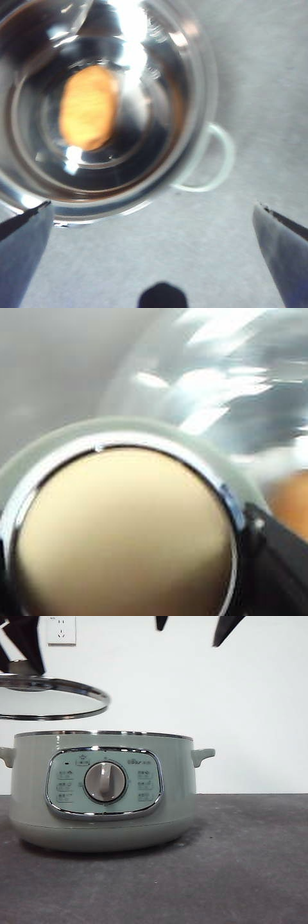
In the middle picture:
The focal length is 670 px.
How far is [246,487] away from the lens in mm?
128

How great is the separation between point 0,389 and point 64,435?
0.294 m

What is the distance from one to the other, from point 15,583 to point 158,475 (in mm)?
29

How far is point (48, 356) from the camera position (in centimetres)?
40.8

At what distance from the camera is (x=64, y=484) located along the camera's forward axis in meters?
0.114

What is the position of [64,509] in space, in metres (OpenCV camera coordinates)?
(-0.015, 0.008, 0.112)

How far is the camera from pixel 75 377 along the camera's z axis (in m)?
0.407

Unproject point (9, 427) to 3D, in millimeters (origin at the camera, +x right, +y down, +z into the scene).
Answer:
(-85, -20, 395)

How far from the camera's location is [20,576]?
11.1cm

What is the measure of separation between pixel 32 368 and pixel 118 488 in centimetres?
30.6

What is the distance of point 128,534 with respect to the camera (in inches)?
4.41

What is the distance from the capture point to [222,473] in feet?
0.393

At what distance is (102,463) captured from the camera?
115 millimetres

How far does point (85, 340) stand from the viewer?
0.413 meters

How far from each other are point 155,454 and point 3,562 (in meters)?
0.032

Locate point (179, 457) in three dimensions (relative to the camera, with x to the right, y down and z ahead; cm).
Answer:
(0.4, -0.1, 11.7)
